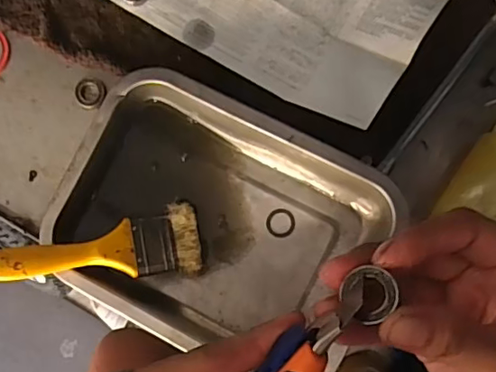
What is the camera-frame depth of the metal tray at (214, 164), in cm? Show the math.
Opposite edges: (110, 93), (393, 233)
True size across the line of sight: about 25.5 cm
Size in the image = sqrt((393 - 110)^2 + (233 - 93)^2) = 316 px
Focal length: about 540 px
Distance from the camera = focal length * true size / size in the image = 540 * 25.5 / 316 = 43.6 cm
